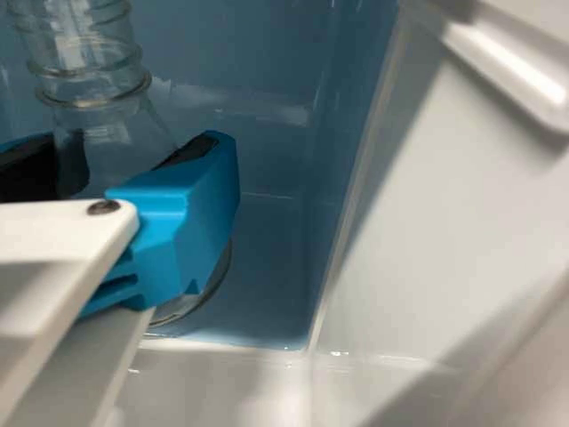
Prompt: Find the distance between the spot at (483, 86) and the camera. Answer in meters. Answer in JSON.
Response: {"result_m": 0.063}

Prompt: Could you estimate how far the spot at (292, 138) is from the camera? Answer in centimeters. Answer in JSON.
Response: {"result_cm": 25.4}

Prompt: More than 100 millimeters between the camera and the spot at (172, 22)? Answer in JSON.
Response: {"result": true}

